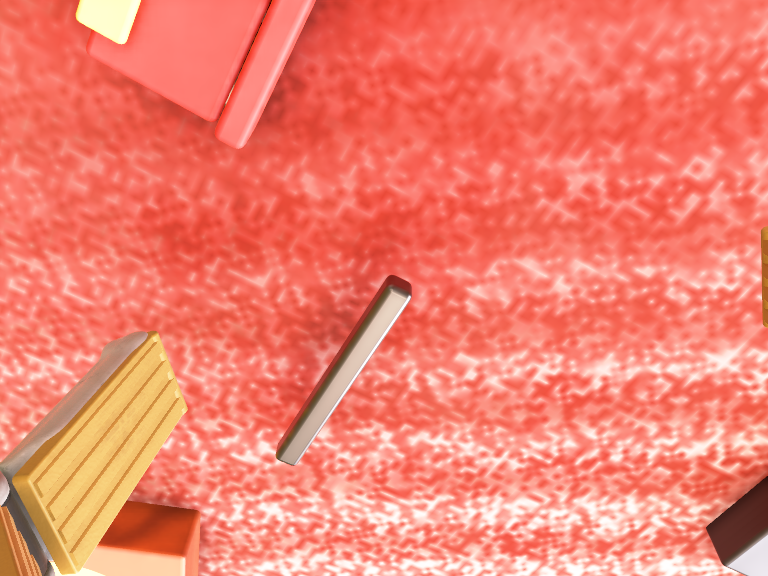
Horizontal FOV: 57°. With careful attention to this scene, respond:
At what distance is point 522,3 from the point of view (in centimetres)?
17.3

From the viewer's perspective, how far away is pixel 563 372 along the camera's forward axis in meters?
0.231

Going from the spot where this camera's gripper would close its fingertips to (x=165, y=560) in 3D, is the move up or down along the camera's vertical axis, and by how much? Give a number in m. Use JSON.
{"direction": "down", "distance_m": 0.089}

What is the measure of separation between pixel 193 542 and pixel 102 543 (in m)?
0.032

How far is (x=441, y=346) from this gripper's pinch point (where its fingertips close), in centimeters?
5.7

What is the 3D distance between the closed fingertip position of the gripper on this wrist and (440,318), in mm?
50

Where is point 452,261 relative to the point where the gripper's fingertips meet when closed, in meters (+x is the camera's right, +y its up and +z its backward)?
(0.005, 0.017, -0.040)

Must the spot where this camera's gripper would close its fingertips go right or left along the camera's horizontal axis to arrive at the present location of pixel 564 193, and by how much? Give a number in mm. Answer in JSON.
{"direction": "right", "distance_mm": 36}

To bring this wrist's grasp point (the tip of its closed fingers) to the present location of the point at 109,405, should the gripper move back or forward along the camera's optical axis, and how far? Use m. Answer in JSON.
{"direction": "back", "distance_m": 0.018}

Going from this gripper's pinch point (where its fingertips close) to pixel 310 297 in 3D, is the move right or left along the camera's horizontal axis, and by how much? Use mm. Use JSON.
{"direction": "left", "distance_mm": 38}

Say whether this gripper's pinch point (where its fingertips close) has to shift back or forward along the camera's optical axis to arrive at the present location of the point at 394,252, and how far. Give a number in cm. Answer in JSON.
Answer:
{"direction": "forward", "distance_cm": 3.9}

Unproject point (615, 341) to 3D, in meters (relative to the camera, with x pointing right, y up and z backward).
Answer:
(0.074, -0.017, -0.224)

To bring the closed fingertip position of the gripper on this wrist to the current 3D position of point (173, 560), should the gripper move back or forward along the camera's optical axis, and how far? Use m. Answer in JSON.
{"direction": "forward", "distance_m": 0.081}

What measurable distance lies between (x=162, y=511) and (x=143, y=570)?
21mm

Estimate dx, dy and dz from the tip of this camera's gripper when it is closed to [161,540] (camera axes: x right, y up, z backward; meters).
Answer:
(-0.097, -0.083, -0.085)

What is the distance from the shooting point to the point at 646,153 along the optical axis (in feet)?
0.630

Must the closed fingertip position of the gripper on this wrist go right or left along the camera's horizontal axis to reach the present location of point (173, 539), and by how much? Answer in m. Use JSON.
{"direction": "left", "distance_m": 0.092}

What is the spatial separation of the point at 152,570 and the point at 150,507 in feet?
0.076

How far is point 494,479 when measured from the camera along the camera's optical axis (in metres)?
0.258

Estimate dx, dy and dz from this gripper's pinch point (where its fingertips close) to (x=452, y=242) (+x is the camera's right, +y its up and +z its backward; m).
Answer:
(0.005, 0.023, -0.036)
